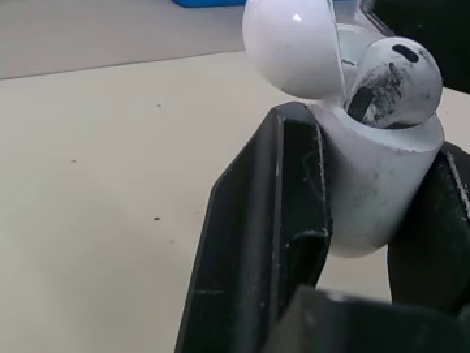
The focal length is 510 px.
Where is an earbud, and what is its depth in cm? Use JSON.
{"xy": [397, 85], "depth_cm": 7.4}
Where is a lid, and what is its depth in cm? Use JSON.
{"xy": [290, 39], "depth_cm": 7.0}
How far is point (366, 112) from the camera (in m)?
0.07
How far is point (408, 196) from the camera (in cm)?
7.6
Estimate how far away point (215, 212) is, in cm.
6.7
